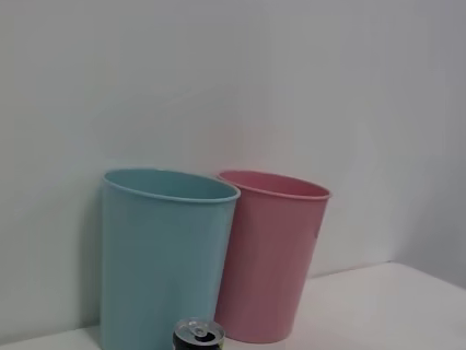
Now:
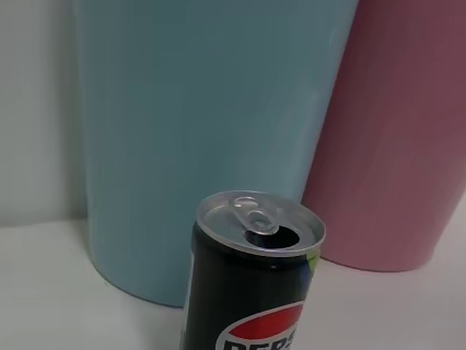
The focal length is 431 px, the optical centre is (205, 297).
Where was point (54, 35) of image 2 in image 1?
[80, 234]
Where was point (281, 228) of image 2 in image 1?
[208, 333]
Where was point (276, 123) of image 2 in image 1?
[200, 282]
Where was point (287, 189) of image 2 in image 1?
[208, 308]
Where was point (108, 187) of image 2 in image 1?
[119, 313]
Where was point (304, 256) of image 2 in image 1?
[217, 344]
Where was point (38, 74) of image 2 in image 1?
[70, 253]
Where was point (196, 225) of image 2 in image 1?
[174, 333]
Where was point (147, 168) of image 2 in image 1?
[141, 305]
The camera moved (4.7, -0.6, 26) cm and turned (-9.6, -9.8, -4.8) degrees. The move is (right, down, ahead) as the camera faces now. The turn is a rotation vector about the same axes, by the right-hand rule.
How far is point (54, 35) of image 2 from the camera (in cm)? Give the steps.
Same point in image 1: (80, 234)
Lens distortion: small
Corrected for the turn = (80, 234) rotated by (9.6, 9.8, 4.8) degrees = (162, 154)
Shift in y = 154 - 35 = 119 px
Pixels from centre = 154 - 297 = -143 px
Depth = (focal length · move down - pixels from centre · move ahead) / shift = (431 · (-0.6) - (-143) · 26) / 119 = (-258.6 - (-3718)) / 119 = 3459.4 / 119 = 29.1 cm
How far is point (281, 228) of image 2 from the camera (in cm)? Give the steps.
Same point in image 1: (208, 333)
Lens distortion: small
Corrected for the turn = (208, 333) rotated by (9.6, 9.8, 4.8) degrees = (283, 264)
Shift in y = 264 - 228 = 36 px
Pixels from centre = 264 - 297 = -33 px
Depth = (focal length · move down - pixels from centre · move ahead) / shift = (431 · (-0.6) - (-33) · 26) / 36 = (-258.6 - (-858)) / 36 = 599.4 / 36 = 16.6 cm
